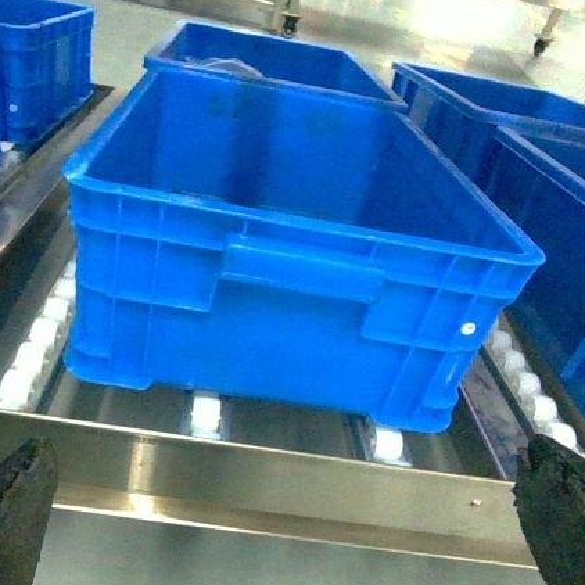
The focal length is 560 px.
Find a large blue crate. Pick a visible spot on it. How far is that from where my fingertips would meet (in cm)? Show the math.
Where the fingertips would meet: at (273, 442), depth ≈ 10.1 cm
Large blue crate: at (287, 63), depth ≈ 109.1 cm
Forward = object depth - fingertip depth = 109.1 - 10.1 = 99.0 cm
Right of the fingertips ≈ 11.7 cm
Down from the fingertips ≈ -52.0 cm
Distance = sqrt(forward^2 + right^2 + down^2) = sqrt(99.0^2 + 11.7^2 + (-52.0)^2) = 112.4 cm
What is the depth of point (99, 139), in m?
0.413
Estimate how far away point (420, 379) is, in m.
0.420
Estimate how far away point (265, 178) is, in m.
0.771
